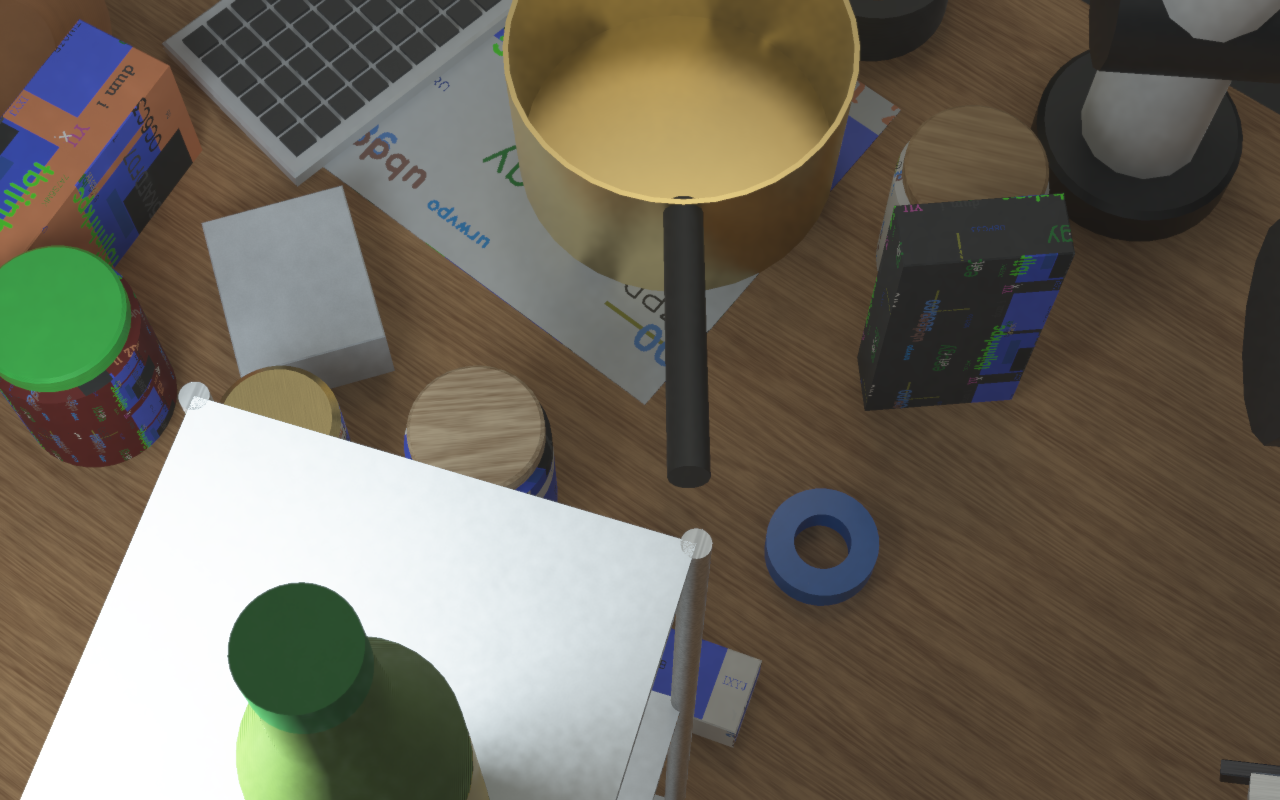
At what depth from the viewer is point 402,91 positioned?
124.9cm

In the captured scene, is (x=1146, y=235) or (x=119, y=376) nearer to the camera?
(x=119, y=376)

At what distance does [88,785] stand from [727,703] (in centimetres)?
47.5

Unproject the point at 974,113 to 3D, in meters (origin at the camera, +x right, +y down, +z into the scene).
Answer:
(0.184, -0.157, 1.121)

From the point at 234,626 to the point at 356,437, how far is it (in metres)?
0.733

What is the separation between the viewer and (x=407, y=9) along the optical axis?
1.268 m

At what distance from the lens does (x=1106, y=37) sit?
1.075 meters

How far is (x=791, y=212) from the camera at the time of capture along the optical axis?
1.163 metres

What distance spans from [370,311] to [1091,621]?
0.439 metres

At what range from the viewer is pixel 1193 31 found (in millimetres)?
1044

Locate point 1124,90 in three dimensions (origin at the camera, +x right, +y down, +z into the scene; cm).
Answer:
(27.0, -17.3, 113.8)

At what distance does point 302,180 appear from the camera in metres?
1.235

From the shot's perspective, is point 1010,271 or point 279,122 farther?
point 279,122

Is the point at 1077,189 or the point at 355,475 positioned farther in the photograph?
the point at 1077,189

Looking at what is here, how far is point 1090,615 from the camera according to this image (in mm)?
1134

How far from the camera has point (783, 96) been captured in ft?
4.126

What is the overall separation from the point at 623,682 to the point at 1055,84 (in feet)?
2.192
